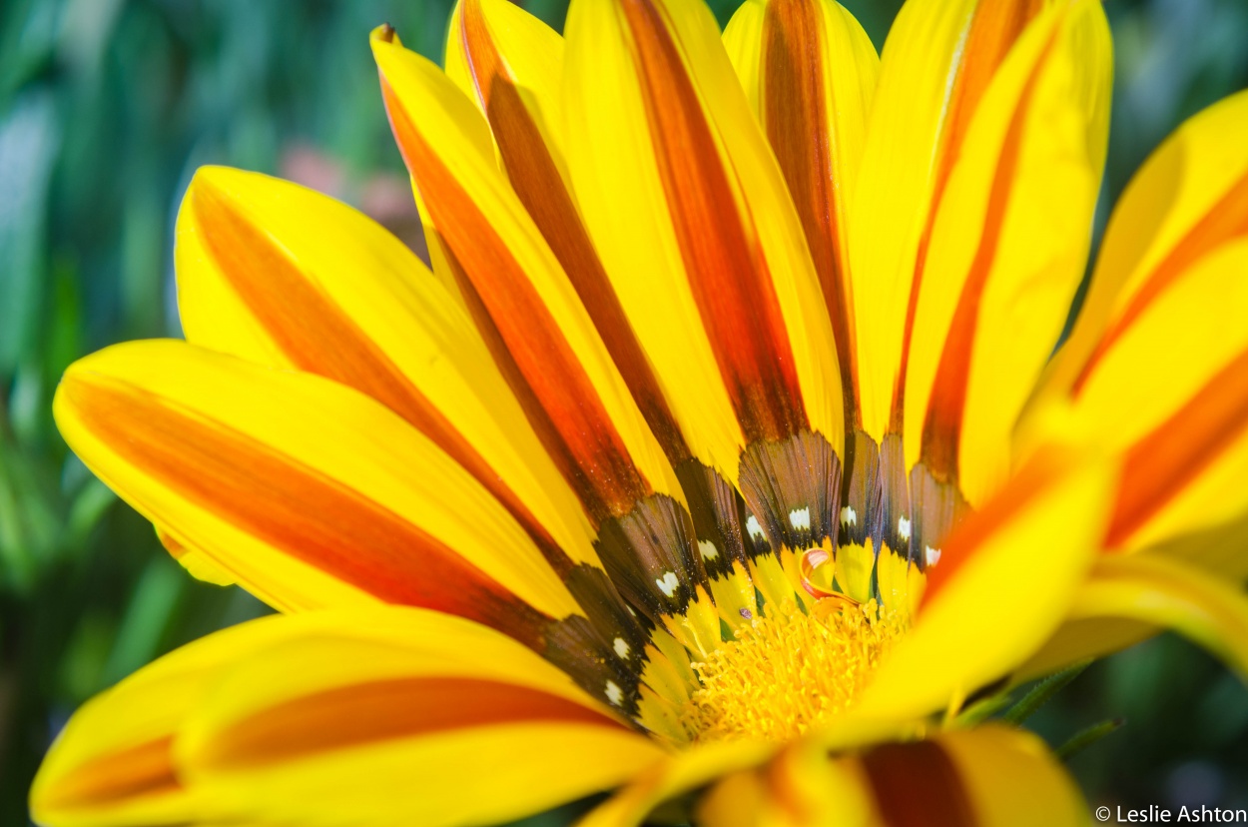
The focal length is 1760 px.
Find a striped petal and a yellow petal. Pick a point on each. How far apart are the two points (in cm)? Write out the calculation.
Striped petal: pixel (548, 350), depth ≈ 10.0 cm
Yellow petal: pixel (318, 496), depth ≈ 8.9 cm
Offset across the image ≈ 1.3 cm
Depth offset = 10.0 - 8.9 = 1.1 cm
Total distance = sqrt(offset across the image^2 + depth offset^2) = sqrt(1.3^2 + 1.1^2) = 1.7 cm
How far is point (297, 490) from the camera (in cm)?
8.8
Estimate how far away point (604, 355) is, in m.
0.101
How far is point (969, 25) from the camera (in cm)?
9.4
